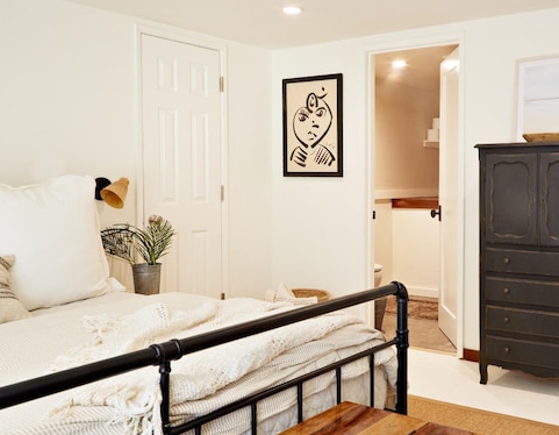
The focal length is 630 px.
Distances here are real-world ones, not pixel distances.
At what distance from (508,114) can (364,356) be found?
2510 mm

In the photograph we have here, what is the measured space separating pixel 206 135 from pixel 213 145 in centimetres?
10

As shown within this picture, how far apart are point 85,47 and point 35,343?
2266 millimetres

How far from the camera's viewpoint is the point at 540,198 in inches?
137

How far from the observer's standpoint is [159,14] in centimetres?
391

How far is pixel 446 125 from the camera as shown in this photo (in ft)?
15.4

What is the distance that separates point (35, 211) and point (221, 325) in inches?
42.7

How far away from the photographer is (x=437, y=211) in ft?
17.3

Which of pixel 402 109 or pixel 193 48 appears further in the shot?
pixel 402 109

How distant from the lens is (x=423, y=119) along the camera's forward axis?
746 centimetres

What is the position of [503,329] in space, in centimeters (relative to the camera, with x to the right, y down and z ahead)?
(131, 65, 363)

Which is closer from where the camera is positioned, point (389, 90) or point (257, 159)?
point (257, 159)

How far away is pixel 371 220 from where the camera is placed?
15.5 feet

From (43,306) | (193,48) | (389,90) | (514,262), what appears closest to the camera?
(43,306)

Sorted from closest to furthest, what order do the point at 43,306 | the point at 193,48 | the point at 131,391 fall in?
1. the point at 131,391
2. the point at 43,306
3. the point at 193,48

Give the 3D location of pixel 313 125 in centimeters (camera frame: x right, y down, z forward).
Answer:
(26, -71, 487)

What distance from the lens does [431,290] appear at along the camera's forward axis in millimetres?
6564

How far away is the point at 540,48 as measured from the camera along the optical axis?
3.87 metres

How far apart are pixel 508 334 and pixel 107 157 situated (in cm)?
259

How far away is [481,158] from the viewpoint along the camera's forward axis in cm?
372

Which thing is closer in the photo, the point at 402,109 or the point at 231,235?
the point at 231,235

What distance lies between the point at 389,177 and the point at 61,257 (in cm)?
478

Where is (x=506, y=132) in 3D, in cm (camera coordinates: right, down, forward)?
(146, -55, 402)
